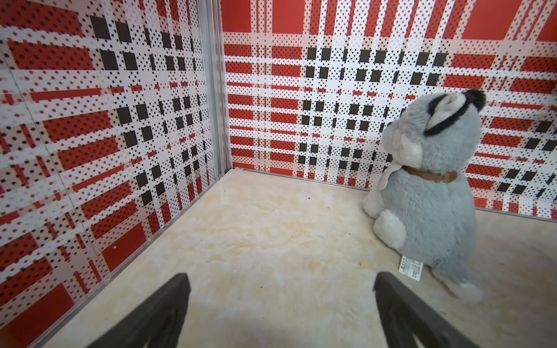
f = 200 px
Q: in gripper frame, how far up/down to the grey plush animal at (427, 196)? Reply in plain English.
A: The TCP, moving up or down in gripper coordinates to center on the grey plush animal at (427, 196), needs to go 6.3 cm down.
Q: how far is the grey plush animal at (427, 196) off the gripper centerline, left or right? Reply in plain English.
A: For the fingers to line up with the grey plush animal at (427, 196), the hand should shift 20.4 cm right.
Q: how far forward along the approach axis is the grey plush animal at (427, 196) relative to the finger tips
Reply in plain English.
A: The forward distance from the fingertips along the gripper's pointing direction to the grey plush animal at (427, 196) is 16.6 cm.
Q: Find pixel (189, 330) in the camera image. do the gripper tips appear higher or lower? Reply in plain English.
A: In the camera image, the gripper tips appear higher than pixel (189, 330).
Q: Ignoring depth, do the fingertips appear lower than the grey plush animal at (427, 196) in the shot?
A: Yes.
